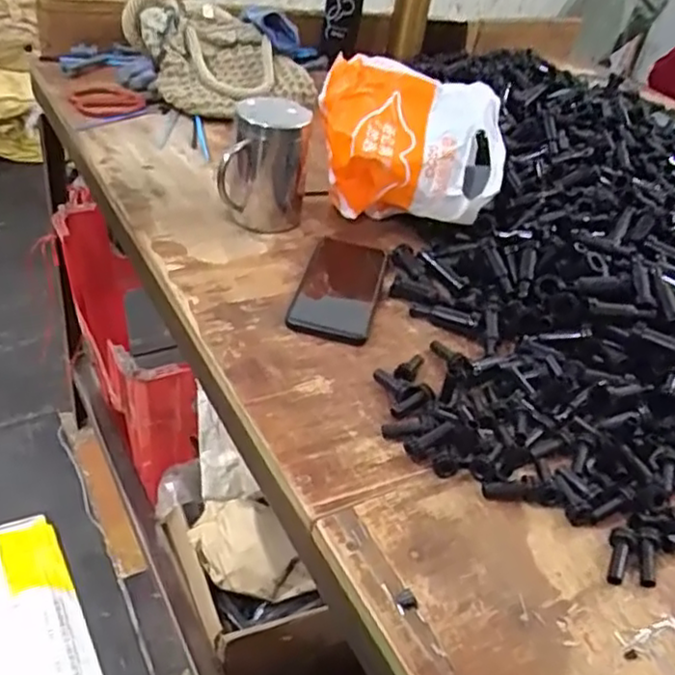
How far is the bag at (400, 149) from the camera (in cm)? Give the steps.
Edges: (325, 139), (503, 139)
Real span ~ 19.1 cm
Span in the image = 503 - 325 = 178 px
Focal length ~ 680 px
Depth = focal length * real span / span in the image = 680 * 19.1 / 178 = 73.0 cm
